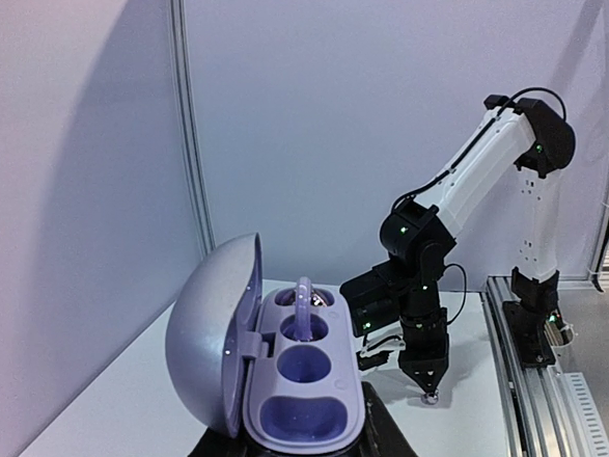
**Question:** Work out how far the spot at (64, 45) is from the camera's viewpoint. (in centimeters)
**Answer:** About 44.2 centimeters

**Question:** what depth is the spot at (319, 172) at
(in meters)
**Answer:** About 0.792 meters

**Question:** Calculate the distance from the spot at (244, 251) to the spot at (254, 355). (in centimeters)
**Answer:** About 2.6 centimeters

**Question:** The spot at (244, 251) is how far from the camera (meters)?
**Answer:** About 0.088 meters

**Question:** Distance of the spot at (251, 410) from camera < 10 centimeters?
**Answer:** Yes

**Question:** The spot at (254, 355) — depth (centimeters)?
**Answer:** About 7.9 centimeters

